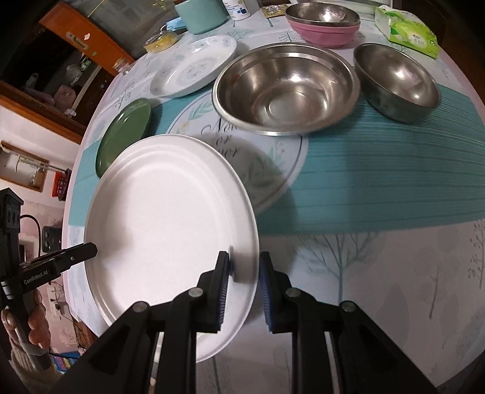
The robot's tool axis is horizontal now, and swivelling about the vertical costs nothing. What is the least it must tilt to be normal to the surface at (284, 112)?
89°
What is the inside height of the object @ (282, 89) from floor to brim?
4.8 cm
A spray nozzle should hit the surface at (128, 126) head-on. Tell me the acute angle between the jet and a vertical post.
5°
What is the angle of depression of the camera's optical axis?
66°
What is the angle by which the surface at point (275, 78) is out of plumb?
43°
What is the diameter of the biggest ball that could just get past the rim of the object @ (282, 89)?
13.4 cm
